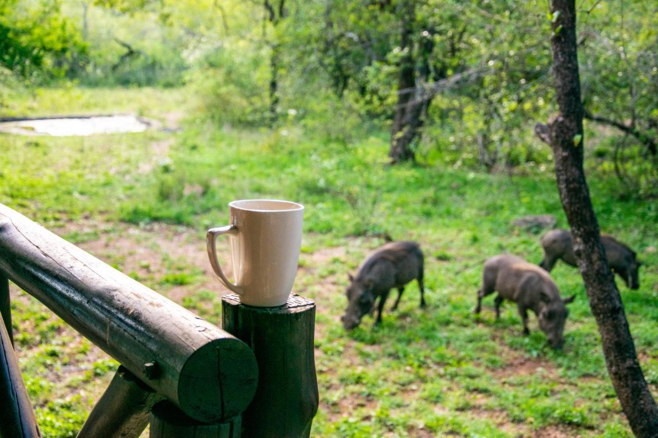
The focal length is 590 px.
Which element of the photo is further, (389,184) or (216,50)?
(216,50)

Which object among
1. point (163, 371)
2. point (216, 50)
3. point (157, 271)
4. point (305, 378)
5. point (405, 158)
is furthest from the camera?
point (216, 50)

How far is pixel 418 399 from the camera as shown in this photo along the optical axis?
16.3ft

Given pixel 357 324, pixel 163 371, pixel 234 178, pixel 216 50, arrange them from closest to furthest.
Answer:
pixel 163 371, pixel 357 324, pixel 234 178, pixel 216 50

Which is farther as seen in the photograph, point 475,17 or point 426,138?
point 426,138

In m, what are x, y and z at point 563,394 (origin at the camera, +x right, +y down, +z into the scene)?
(2.02, 1.52, 5.07)

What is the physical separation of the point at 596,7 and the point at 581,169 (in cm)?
586

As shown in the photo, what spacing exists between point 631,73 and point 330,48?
9.55 meters

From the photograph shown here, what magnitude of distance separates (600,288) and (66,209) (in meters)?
8.38

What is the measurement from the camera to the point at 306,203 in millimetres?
11227

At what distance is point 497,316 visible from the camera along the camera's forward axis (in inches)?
267

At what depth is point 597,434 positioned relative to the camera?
446cm

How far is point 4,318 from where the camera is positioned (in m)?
2.84

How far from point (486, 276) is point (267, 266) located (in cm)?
545

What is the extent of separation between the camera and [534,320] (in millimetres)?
6945

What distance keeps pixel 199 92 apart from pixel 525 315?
16.3 meters

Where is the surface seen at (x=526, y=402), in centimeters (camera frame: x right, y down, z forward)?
(164, 153, 490)

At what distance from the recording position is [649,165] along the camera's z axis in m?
11.3

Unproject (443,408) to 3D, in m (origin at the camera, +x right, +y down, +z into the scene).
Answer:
(0.95, 1.56, 4.84)

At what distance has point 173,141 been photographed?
1714 centimetres

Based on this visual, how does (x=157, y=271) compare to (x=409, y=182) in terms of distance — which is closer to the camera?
(x=157, y=271)

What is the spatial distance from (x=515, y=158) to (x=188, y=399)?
13383mm

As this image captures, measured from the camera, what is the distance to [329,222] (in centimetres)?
991
